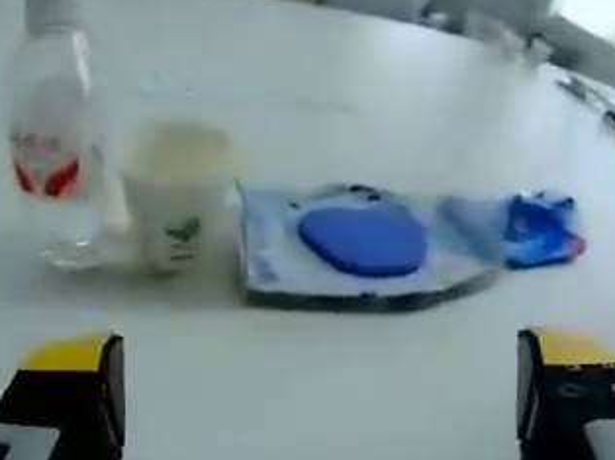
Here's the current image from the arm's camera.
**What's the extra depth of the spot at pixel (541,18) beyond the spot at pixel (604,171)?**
About 166.2 cm.

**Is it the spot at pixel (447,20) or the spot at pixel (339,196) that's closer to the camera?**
The spot at pixel (339,196).

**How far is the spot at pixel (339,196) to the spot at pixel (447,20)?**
About 201.7 cm.

